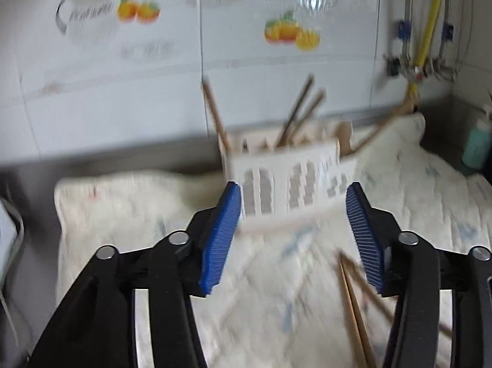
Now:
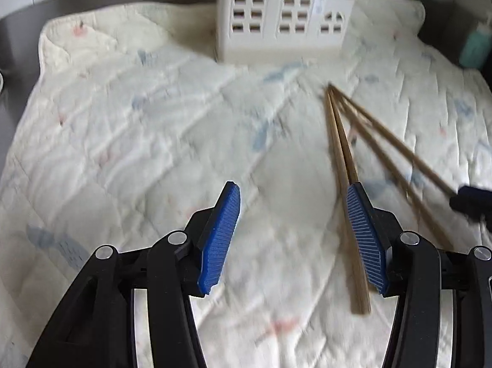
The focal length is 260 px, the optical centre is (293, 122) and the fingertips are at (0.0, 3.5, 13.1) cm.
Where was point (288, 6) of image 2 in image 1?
[295, 185]
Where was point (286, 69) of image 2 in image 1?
[299, 237]
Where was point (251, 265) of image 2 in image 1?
out of view
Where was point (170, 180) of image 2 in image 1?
[220, 365]
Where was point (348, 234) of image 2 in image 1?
out of view
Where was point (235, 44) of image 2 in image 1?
[249, 224]
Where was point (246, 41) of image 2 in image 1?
[259, 221]
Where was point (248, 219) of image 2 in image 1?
out of view
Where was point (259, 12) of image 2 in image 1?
[268, 196]
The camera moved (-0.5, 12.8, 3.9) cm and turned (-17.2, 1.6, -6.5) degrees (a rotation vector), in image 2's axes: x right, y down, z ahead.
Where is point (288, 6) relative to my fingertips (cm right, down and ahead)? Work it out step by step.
Same point in image 1: (295, 185)
Lens distortion: too large to triangulate
Depth ≈ 30.9 cm
Right of the camera ≈ -0.7 cm
Down from the camera ≈ -14.8 cm
From the fingertips = (right, down, depth) - fingertips = (-0.7, -14.8, 30.9) - (0.0, 3.5, 13.1) = (-0.7, -18.3, 17.8) cm
Between the fingers? no
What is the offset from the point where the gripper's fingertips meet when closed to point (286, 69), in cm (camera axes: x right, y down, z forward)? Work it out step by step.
Same point in image 1: (299, 237)
Lens distortion: too large to triangulate
Depth ≈ 35.0 cm
Right of the camera = (x - centre x) × depth / focal length = (286 - 293) × 35.0 / 260 = -0.9 cm
Down from the camera = (y - centre y) × depth / focal length = (69 - 122) × 35.0 / 260 = -7.1 cm
From the fingertips = (right, down, depth) - fingertips = (-0.9, -7.1, 35.0) - (0.0, 3.5, 13.1) = (-0.9, -10.6, 21.9) cm
Between the fingers? no
